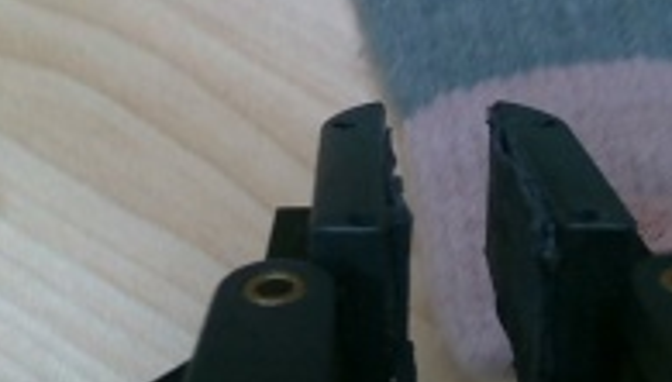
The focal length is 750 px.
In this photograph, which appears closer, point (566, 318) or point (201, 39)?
point (566, 318)

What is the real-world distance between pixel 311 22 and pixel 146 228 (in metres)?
0.059

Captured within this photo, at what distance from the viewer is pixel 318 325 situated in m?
0.067

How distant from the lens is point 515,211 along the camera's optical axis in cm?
8.5

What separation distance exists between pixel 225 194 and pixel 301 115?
2.4 centimetres

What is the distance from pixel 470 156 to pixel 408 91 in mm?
21

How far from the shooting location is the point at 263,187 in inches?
6.48

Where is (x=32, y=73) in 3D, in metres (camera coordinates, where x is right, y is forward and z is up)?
(-0.070, 0.175, 0.027)

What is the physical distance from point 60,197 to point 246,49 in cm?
5.2

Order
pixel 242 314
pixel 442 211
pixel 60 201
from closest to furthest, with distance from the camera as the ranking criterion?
pixel 242 314, pixel 442 211, pixel 60 201

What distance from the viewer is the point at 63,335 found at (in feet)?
0.535

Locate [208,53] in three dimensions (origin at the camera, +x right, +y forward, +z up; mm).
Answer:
(-29, 172, 32)

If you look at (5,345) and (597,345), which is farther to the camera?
(5,345)

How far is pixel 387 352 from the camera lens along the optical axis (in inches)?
3.20

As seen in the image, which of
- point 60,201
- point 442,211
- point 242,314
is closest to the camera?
point 242,314

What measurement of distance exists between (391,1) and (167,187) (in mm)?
64

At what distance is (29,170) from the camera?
0.561ft

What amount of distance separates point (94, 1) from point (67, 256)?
60 mm

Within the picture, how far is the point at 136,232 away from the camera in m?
0.166

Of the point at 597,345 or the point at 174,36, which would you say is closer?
the point at 597,345

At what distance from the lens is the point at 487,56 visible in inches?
6.18

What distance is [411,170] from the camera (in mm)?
157

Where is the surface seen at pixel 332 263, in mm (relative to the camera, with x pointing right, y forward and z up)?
(0, 78, -7)
